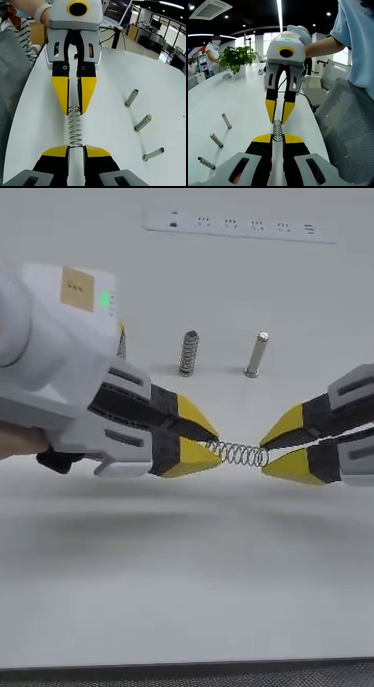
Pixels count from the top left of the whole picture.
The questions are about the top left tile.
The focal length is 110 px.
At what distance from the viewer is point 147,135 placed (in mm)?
236

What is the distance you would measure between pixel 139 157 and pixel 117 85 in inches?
9.04

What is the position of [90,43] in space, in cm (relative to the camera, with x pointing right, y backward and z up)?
(-0.1, -15.0, 7.4)

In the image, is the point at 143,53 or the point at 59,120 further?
the point at 143,53

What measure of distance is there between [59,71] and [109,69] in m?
0.310

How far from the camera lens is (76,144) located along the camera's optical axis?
0.116 metres

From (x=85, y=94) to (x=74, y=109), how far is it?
0.080ft

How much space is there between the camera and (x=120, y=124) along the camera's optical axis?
9.53 inches

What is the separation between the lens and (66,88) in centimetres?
12.7

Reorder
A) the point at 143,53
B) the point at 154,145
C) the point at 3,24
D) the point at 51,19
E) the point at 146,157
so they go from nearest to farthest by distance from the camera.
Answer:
the point at 51,19 → the point at 146,157 → the point at 154,145 → the point at 3,24 → the point at 143,53

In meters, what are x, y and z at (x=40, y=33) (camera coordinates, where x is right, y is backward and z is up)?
(-0.918, -1.599, 1.141)

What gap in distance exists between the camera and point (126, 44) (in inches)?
136.60

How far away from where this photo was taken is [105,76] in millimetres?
370

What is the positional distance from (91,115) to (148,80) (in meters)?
0.329

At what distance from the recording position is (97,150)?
0.307 feet

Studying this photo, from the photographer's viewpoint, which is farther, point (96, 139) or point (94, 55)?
point (96, 139)

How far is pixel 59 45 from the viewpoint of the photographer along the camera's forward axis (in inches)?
5.37
